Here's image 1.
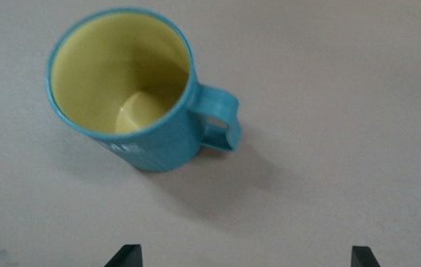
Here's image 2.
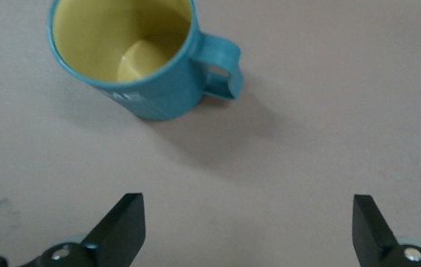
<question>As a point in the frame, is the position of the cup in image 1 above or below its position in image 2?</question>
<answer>below</answer>
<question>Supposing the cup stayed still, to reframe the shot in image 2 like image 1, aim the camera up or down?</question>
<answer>up</answer>
